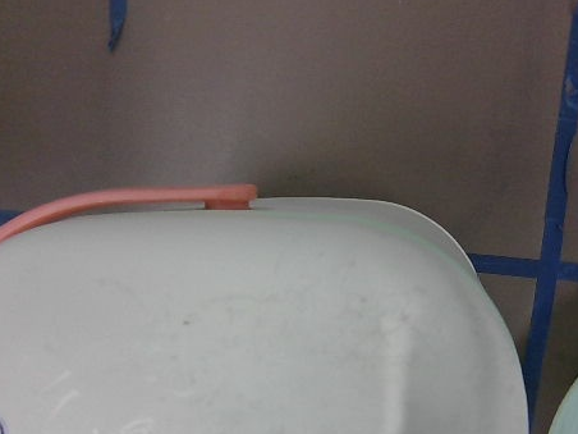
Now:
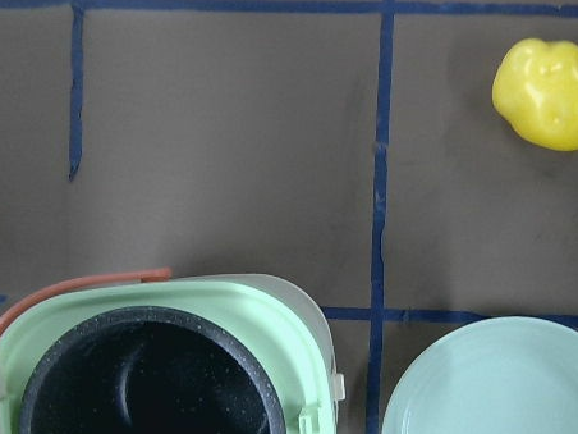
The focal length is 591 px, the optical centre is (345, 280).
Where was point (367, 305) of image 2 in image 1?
[535, 254]
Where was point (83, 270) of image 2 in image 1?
[128, 181]
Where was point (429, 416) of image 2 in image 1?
out of view
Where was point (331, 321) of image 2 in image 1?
[481, 277]
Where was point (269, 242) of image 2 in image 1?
[392, 152]
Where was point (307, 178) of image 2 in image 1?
[459, 52]
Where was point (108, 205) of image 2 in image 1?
[162, 87]
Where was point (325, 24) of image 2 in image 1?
out of view
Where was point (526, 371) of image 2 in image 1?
out of view
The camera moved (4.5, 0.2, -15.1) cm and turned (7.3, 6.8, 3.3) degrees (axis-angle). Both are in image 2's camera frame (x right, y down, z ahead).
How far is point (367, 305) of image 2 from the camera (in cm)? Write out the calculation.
Match in image 1: (535, 254)
Lens distortion: small
Without the rotation = (535, 254) rotated by (-7.3, -6.8, -3.3) degrees = (461, 321)
Parallax in x = 461 - 367 = 94 px
Pixels from centre = 461 - 345 = 116 px
Depth = (focal length · move right - pixels from centre · move ahead) / parallax = (591 · 4.5 - 116 · (-15.1)) / 94 = (2659.5 - (-1751.6)) / 94 = 4411.1 / 94 = 46.9 cm
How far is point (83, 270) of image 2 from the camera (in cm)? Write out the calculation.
Match in image 1: (128, 181)
Lens distortion: small
Without the rotation = (128, 181) rotated by (-7.3, -6.8, -3.3) degrees = (44, 269)
Parallax in x = 44 - 83 = -39 px
Pixels from centre = 44 - 345 = -301 px
Depth = (focal length · move right - pixels from centre · move ahead) / parallax = (591 · 4.5 - (-301) · (-15.1)) / (-39) = (2659.5 - 4545.1) / (-39) = -1885.6 / (-39) = 48.3 cm
